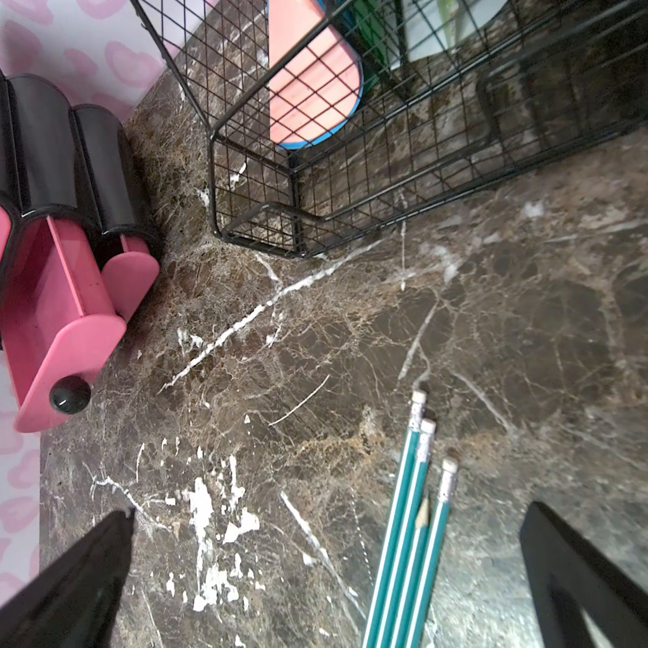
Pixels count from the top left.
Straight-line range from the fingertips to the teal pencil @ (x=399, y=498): 115 millimetres.
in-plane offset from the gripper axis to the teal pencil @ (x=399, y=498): 44 millimetres right / 76 millimetres down.
